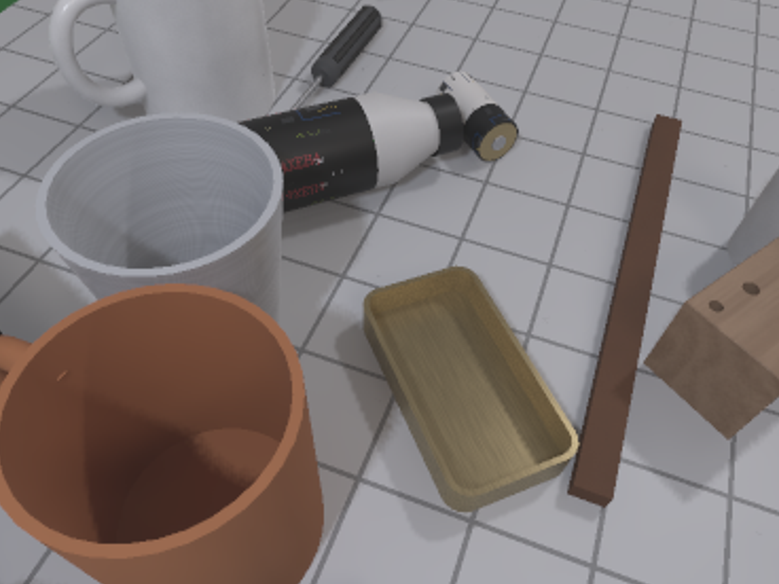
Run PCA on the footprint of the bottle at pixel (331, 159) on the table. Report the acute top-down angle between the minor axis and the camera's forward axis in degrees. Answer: 23°
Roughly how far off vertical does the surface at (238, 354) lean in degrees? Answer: 0°
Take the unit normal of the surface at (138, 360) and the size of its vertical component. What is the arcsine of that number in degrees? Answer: 0°
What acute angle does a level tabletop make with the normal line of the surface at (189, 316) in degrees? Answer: 0°
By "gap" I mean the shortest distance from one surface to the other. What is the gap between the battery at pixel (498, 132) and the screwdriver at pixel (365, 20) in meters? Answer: 0.062 m
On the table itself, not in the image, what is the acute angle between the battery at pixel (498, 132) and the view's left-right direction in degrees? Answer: 64°
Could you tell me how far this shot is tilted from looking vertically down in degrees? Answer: 39°
